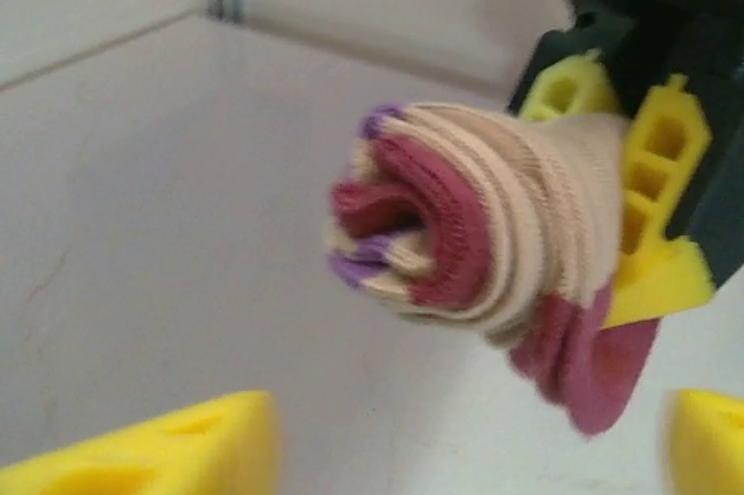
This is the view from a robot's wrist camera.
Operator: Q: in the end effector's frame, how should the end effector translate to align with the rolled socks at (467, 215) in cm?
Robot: Left: 0.0 cm; up: 1.9 cm.
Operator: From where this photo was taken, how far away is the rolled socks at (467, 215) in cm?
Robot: ~11.4 cm.
